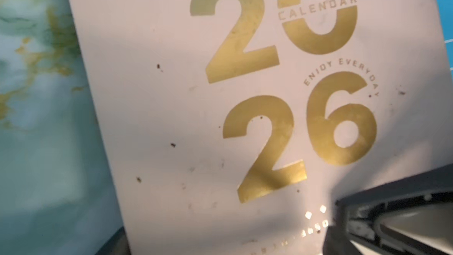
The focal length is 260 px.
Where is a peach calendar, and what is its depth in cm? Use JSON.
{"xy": [202, 125], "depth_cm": 9.6}
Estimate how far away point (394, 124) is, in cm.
11.1
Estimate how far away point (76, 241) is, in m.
0.091
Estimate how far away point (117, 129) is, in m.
0.090
